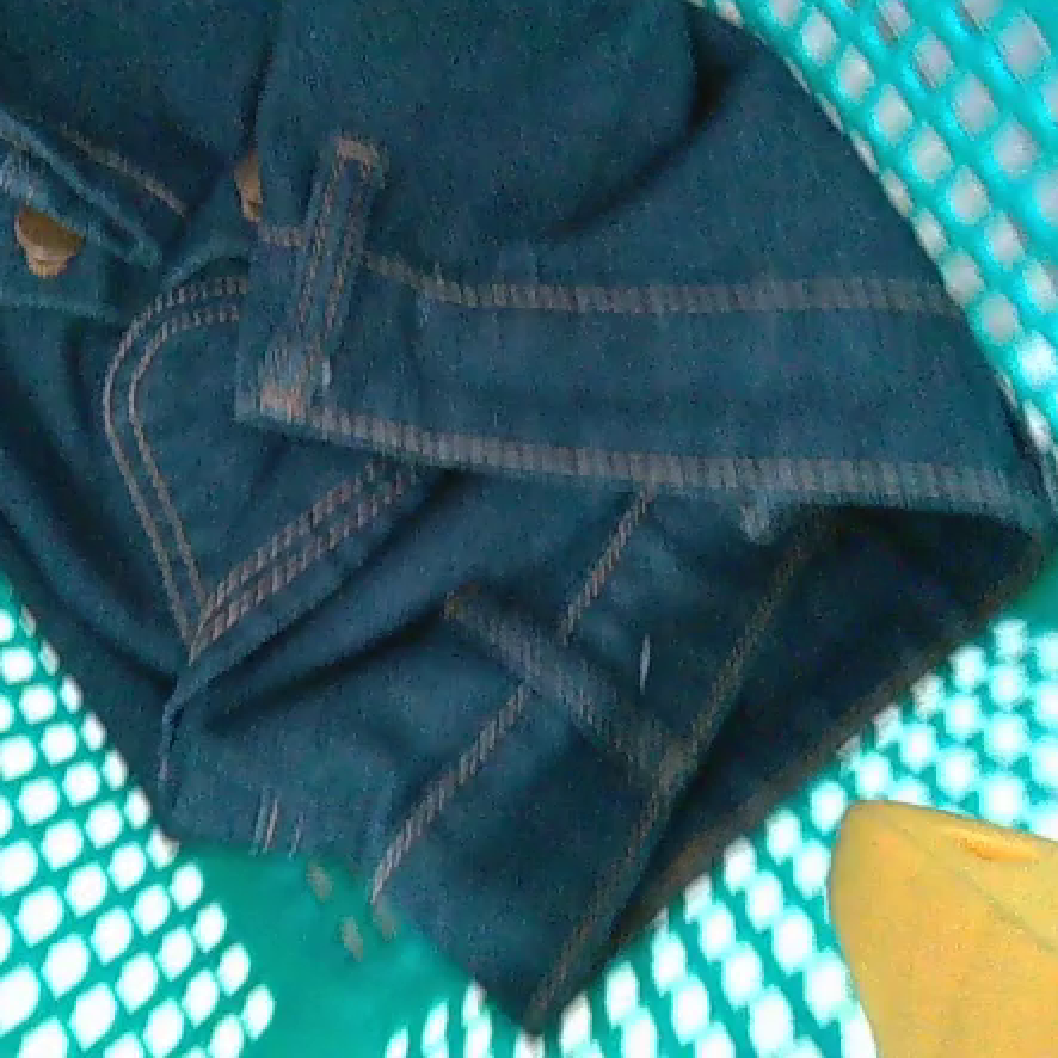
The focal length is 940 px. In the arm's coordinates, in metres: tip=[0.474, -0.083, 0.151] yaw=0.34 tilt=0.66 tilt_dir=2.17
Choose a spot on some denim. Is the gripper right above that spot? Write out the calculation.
Denim: at (474, 519)
Spot straight below the gripper: (499, 762)
Offset right in the picture ≈ -0.005 m
Offset up in the picture ≈ 0.049 m
Picture right, in the arm's axes = (cos(yaw), sin(yaw)) = (cos(0.34), sin(0.34)) = (0.943, 0.333)
Picture up, in the arm's axes = (-sin(yaw), cos(yaw)) = (-0.333, 0.943)
Move = offset right × picture right + offset up × picture up = -0.005 × (0.943, 0.333) + 0.049 × (-0.333, 0.943) = (-0.021, 0.045) m
New position = tip + move = (0.474, -0.083) + (-0.021, 0.045) = (0.453, -0.038) m
Distance to move = √((-0.021)² + 0.045²) = 0.050 m
Lined up (within 0.02 m)? 0.050 ≥ 0.02, so no
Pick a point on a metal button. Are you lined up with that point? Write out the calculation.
Metal button: at (48, 244)
Spot straight below the gripper: (499, 762)
Offset right in the picture ≈ -0.106 m
Offset up in the picture ≈ 0.120 m
Picture right, in the arm's axes = (cos(yaw), sin(yaw)) = (cos(0.34), sin(0.34)) = (0.943, 0.333)
Picture up, in the arm's axes = (-sin(yaw), cos(yaw)) = (-0.333, 0.943)
Move = offset right × picture right + offset up × picture up = -0.106 × (0.943, 0.333) + 0.120 × (-0.333, 0.943) = (-0.140, 0.078) m
New position = tip + move = (0.474, -0.083) + (-0.140, 0.078) = (0.334, -0.005) m
Distance to move = √((-0.140)² + 0.078²) = 0.160 m
Lined up (within 0.02 m)? 0.160 ≥ 0.02, so no
